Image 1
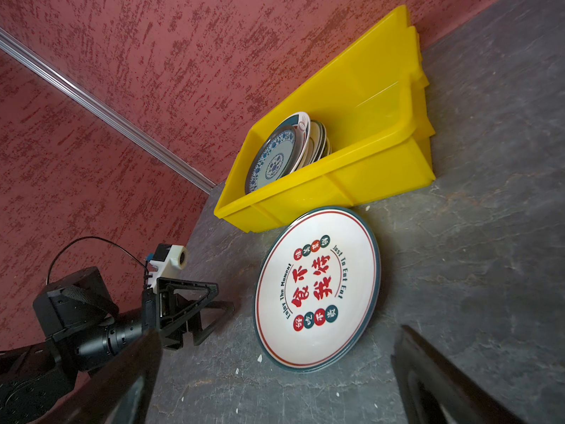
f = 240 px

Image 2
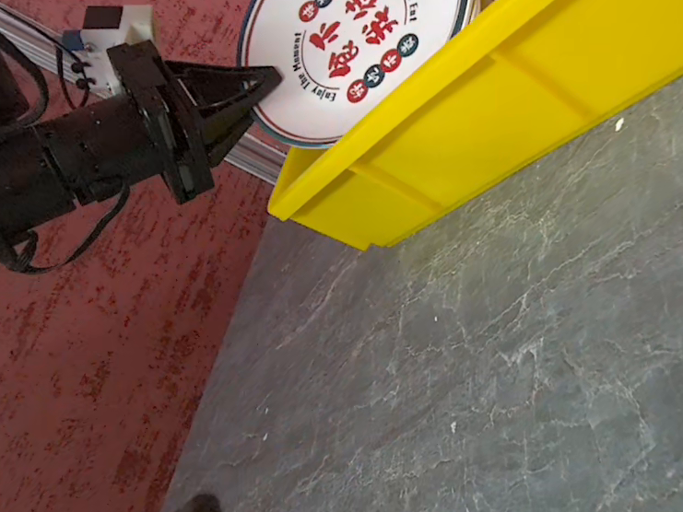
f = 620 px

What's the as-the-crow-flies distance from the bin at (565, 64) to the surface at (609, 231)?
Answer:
Approximately 83 mm
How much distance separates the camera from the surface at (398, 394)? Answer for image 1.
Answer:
Approximately 205 mm
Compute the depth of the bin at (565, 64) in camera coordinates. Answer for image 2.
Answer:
Approximately 292 mm
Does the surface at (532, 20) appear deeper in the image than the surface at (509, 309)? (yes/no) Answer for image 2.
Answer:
No
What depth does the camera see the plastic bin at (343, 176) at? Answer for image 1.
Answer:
Approximately 290 mm
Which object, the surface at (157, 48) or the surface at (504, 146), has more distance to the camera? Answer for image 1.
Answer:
The surface at (157, 48)
